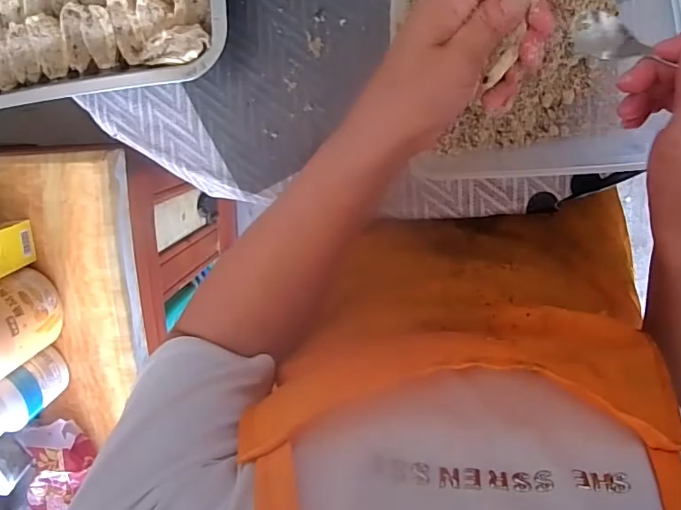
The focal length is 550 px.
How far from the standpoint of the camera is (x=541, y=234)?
17.93 inches

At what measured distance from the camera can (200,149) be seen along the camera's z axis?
1.415 feet

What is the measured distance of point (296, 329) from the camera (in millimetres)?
348

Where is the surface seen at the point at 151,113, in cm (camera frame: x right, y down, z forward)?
(-16.0, -11.5, 42.6)

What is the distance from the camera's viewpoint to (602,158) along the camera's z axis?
39.8 centimetres

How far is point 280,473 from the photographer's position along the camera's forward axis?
0.215 m

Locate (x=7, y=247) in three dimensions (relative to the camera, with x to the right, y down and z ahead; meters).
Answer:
(-0.399, 0.000, 0.561)

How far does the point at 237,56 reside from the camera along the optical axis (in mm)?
406

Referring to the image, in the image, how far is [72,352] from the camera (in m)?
0.666

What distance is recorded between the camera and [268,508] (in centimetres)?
20.0

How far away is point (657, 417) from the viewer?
229 millimetres

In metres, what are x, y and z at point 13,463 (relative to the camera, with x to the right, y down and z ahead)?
(-0.494, 0.325, 0.667)
